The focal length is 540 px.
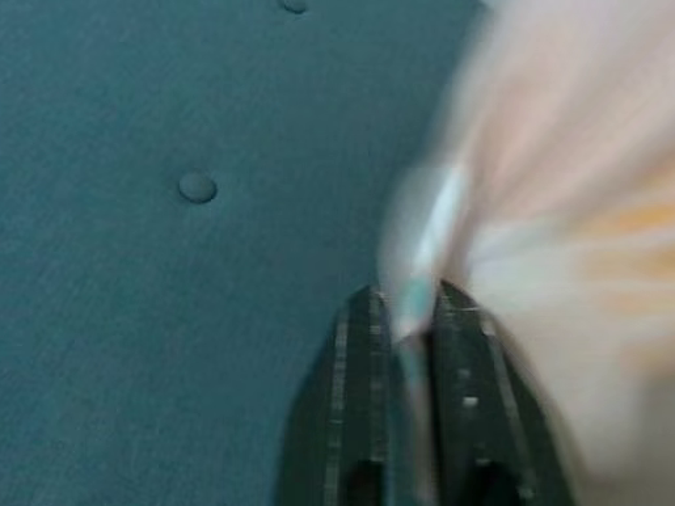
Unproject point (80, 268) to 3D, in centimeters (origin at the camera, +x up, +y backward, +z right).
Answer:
(-0.7, -25.5, -11.9)

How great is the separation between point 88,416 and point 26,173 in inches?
4.78

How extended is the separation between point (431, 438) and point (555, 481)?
0.02m

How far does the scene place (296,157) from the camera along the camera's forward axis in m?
0.33

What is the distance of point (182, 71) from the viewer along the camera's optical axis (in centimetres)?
33.0

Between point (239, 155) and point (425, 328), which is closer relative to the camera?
point (425, 328)

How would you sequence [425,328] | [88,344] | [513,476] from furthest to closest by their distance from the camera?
[88,344] → [425,328] → [513,476]

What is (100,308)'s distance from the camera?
0.25 metres

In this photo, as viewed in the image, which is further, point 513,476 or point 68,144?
point 68,144

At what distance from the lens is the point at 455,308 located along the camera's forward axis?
8.9 cm

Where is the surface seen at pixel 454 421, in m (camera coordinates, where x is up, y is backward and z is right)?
(-0.023, -0.075, 0.016)

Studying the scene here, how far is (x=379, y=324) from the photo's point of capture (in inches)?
3.46

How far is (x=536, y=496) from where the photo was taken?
6.4 cm

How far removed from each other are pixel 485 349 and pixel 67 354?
210mm

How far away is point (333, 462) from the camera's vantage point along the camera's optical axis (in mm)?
66

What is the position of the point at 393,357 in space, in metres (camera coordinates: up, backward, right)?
(-0.018, -0.092, 0.010)

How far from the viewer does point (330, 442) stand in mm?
68

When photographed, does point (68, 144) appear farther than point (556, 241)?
Yes

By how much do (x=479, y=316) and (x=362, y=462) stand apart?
32mm

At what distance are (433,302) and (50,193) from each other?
0.23 meters

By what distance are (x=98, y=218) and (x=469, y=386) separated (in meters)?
0.24

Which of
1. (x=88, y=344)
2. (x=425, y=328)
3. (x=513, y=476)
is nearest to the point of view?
(x=513, y=476)

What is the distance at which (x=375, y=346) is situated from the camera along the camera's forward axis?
83 mm
